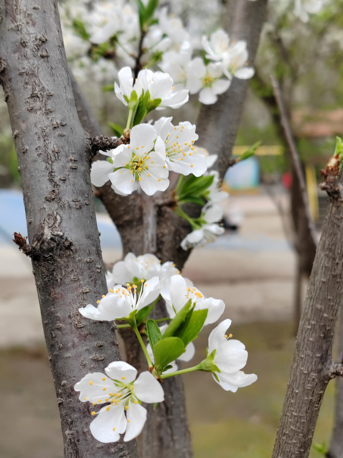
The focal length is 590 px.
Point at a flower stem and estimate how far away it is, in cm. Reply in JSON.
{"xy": [141, 342], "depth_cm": 18.7}
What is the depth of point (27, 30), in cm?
22.2
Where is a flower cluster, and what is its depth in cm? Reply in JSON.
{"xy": [159, 343], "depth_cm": 18.2}
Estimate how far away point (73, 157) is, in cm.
21.0
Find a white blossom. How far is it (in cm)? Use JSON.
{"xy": [119, 400], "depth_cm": 18.2}
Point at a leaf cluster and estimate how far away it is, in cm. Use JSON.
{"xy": [174, 335], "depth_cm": 18.9}
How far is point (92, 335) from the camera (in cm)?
19.8
